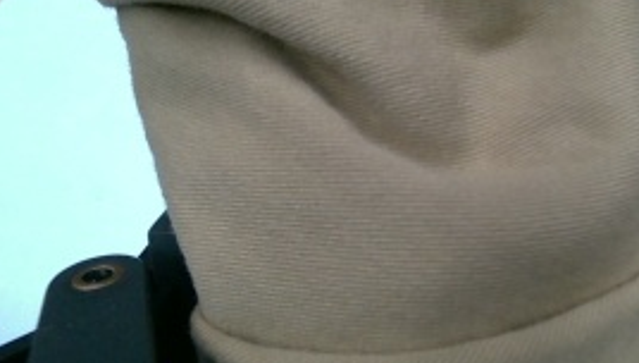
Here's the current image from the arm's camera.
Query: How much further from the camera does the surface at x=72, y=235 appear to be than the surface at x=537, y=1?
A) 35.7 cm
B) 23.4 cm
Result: B
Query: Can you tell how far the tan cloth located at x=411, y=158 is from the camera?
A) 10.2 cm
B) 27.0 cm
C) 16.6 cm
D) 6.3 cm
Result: D
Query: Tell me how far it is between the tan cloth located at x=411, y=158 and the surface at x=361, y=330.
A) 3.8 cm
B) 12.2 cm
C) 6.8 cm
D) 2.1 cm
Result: D
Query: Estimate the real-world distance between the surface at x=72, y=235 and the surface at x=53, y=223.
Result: 1.4 cm
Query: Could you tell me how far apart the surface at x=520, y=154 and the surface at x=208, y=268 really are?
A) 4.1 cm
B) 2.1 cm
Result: A
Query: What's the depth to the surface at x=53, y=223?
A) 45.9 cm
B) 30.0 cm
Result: B
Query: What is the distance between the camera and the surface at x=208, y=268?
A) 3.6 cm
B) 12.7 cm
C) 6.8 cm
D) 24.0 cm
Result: C
